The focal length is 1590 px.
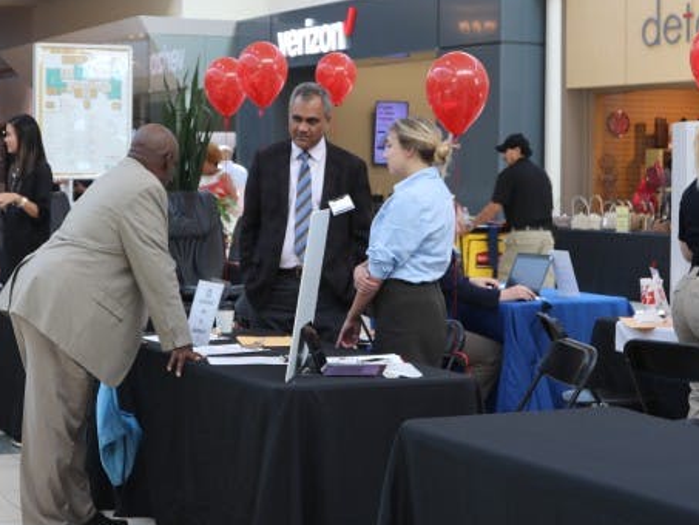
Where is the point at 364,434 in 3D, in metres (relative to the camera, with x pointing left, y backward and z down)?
(-0.04, -4.63, 0.50)

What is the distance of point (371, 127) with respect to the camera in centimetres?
1876

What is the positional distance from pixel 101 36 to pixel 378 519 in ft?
60.4

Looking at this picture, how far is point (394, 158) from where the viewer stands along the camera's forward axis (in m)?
5.56

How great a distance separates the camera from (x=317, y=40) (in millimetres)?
18849

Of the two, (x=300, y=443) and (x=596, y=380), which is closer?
(x=300, y=443)

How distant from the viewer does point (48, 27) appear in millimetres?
26051

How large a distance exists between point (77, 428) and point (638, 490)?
2.54 m

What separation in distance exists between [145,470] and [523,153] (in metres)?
5.68

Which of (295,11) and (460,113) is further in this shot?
(295,11)

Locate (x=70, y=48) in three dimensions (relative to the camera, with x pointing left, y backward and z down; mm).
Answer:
(2013, -11377, -1541)

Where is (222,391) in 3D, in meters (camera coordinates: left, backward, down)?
(0.39, -4.89, 0.40)

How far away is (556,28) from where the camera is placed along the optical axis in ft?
50.6

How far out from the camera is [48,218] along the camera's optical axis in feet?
28.9

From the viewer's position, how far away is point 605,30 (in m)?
14.9

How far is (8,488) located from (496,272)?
24.0 ft

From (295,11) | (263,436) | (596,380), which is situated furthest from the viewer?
(295,11)

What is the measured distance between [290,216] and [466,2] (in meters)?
10.3

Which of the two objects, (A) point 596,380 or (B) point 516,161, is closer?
(A) point 596,380

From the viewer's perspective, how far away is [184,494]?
5270 millimetres

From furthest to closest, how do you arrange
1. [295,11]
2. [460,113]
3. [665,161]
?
[295,11] → [665,161] → [460,113]

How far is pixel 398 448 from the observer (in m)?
3.98

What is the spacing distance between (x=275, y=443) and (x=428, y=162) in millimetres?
1474
